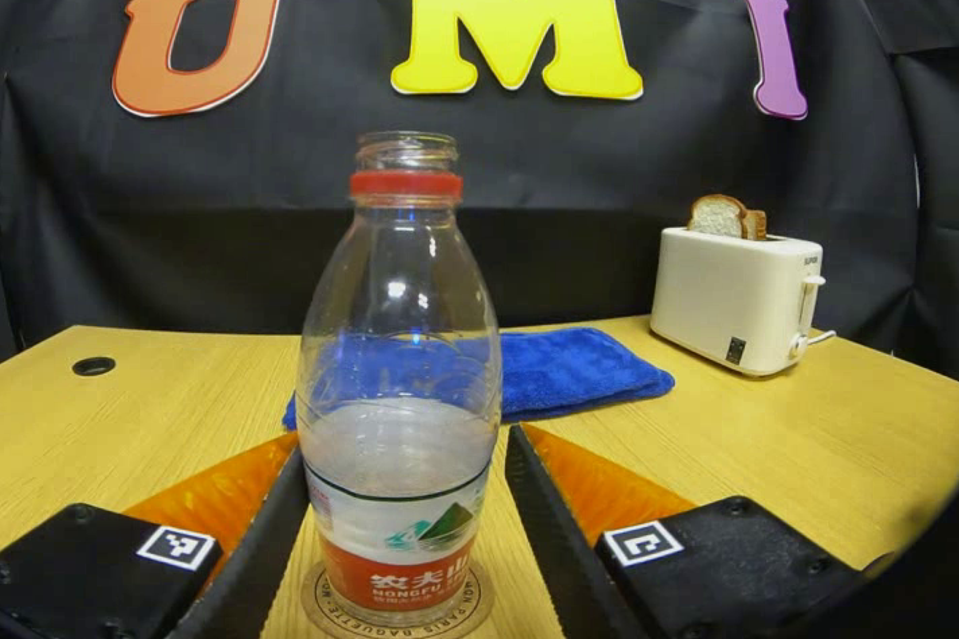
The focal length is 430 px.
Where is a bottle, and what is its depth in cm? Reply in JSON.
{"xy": [399, 383], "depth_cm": 10.0}
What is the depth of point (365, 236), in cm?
10.8
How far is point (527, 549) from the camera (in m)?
0.171
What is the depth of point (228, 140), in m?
0.481
